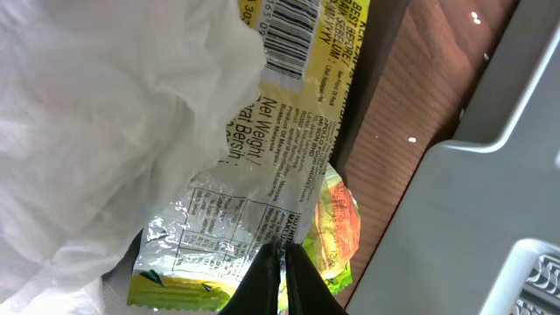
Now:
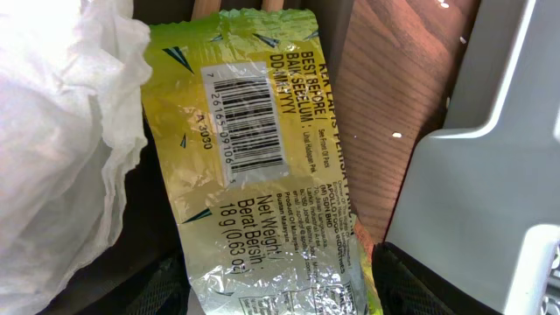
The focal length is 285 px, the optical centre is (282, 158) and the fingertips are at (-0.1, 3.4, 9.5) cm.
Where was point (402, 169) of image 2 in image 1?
[411, 171]
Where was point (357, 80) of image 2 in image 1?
[387, 85]
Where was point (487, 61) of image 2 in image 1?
[506, 82]
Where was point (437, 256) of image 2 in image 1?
[430, 253]
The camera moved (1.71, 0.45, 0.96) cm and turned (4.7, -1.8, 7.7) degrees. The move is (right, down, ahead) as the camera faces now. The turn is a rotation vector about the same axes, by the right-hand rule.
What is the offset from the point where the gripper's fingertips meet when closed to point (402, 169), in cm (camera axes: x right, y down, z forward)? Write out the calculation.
Match in image 1: (411, 171)
Lens distortion: small
Without the rotation = (411, 171) rotated by (-4.7, 1.8, -7.7) degrees = (425, 176)
Parallax in x = 425 - 402 = 23 px
Pixels from centre = 425 - 282 = 143 px
Depth = (focal length * move right - pixels from centre * move ahead) / parallax = (285 * 1.71 - 143 * 0.96) / 23 = (487.35 - 137.28) / 23 = 350.07 / 23 = 15.2 cm
Right of the camera = (x - centre x) * depth / focal length = (402 - 282) * 15.2 / 285 = 6.4 cm
Down from the camera = (y - centre y) * depth / focal length = (169 - 158) * 15.2 / 285 = 0.6 cm
Offset = (right, down, depth) - fingertips = (6.4, 0.6, 15.2) - (-0.1, 3.4, 9.5) = (6.5, -2.8, 5.7) cm
Between the fingers? no
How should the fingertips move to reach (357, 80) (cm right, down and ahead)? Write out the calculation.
Match in image 1: (387, 85)
Lens distortion: small
Without the rotation = (387, 85) rotated by (-4.7, 1.8, -7.7) degrees = (386, 95)
Parallax in x = 386 - 357 = 29 px
Pixels from centre = 386 - 282 = 104 px
Depth = (focal length * move right - pixels from centre * move ahead) / parallax = (285 * 1.71 - 104 * 0.96) / 29 = (487.35 - 99.84) / 29 = 387.51 / 29 = 13.4 cm
Right of the camera = (x - centre x) * depth / focal length = (357 - 282) * 13.4 / 285 = 3.5 cm
Down from the camera = (y - centre y) * depth / focal length = (80 - 158) * 13.4 / 285 = -3.7 cm
Offset = (right, down, depth) - fingertips = (3.5, -3.7, 13.4) - (-0.1, 3.4, 9.5) = (3.6, -7.1, 3.9) cm
Between the fingers? no
